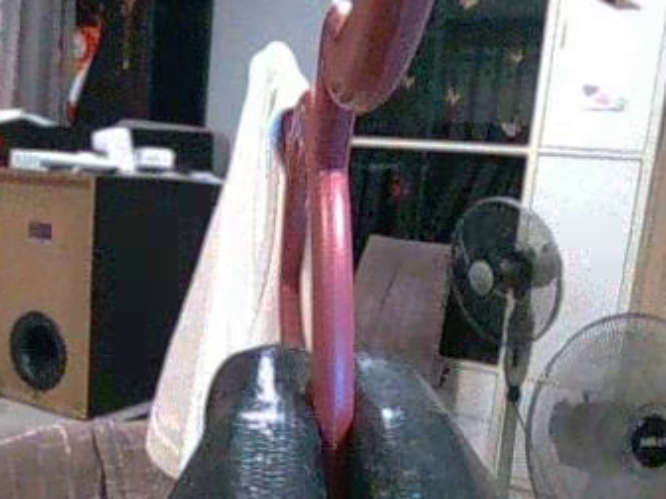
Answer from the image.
So how far away from us is pixel (46, 167) in this picture, in centimeters?
Answer: 110.1
what's the real distance pixel (490, 492) to pixel (373, 8)
In centimeters, please.
Answer: 4.4
How far does pixel (272, 412) lie from the point of view of this shot, in centimeters?
Answer: 7.4
